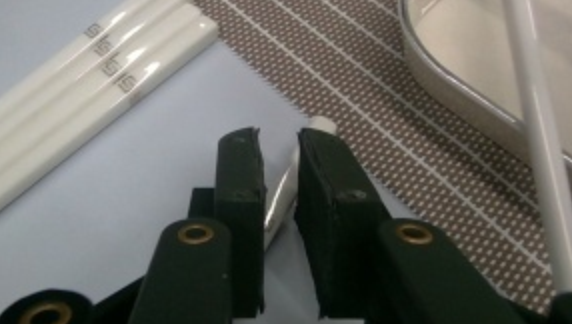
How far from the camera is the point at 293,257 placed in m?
0.107

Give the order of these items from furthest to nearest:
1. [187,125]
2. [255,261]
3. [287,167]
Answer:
1. [187,125]
2. [287,167]
3. [255,261]

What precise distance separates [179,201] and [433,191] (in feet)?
0.223

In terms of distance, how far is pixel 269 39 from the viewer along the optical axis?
0.139 metres

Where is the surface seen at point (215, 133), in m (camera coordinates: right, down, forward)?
(-0.021, -0.008, 0.124)

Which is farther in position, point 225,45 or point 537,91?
point 225,45

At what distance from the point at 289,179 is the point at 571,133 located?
86 mm

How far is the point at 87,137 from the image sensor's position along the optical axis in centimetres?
11.6

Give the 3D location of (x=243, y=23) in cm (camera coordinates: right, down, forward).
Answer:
(-1.4, -4.6, 14.1)

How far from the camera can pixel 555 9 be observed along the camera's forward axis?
0.495ft

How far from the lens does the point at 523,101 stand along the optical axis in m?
0.109

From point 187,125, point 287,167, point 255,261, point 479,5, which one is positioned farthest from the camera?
point 479,5

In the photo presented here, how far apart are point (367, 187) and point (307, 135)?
0.023 m

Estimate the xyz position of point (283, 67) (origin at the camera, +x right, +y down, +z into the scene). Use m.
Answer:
(-0.001, -0.030, 0.135)

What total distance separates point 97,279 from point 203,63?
7.0 centimetres

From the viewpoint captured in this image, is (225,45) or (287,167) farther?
(225,45)

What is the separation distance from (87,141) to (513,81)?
0.417ft

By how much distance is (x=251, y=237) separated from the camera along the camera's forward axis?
0.243ft

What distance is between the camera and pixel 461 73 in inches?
5.38

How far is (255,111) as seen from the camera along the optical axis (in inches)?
5.04

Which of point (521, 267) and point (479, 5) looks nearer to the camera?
point (521, 267)

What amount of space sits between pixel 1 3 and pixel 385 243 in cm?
14.9

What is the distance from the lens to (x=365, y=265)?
2.97 inches
